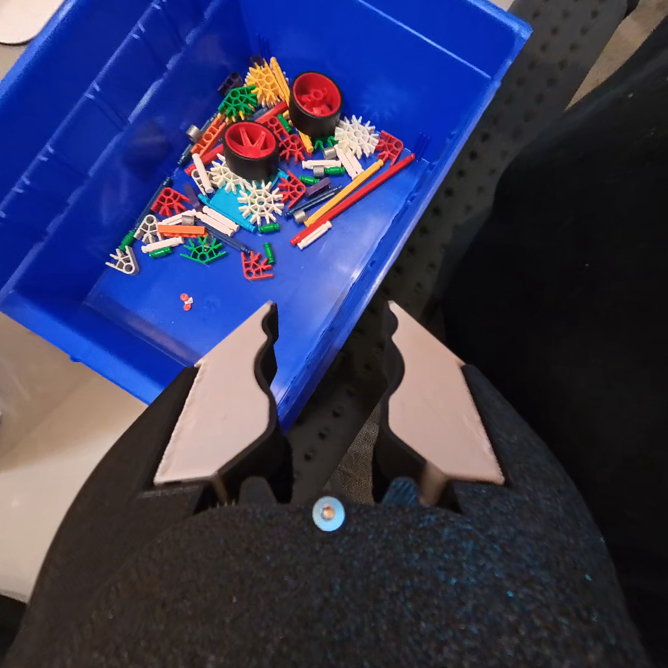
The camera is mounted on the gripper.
[request] What is the distance between the camera and pixel [149, 100]? Answer in m.
[reply] ~0.195 meters
[request] How far does the camera sit from pixel [283, 319]? Answer in m.
[reply] ~0.237 meters
[request] Pixel [529, 206] is how far from the camera? Answer in m.
[reply] ~0.165 meters
[request] Camera-to-pixel [444, 572] range? Answer in m.
[reply] ~0.044 meters
[request] Check whether the distance from the camera to pixel [288, 375] exceeds 0.1 meters. Write 1 for yes and 0 for no.
[reply] 1
